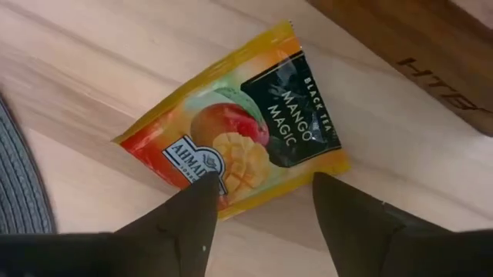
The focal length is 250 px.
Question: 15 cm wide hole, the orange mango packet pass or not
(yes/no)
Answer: yes

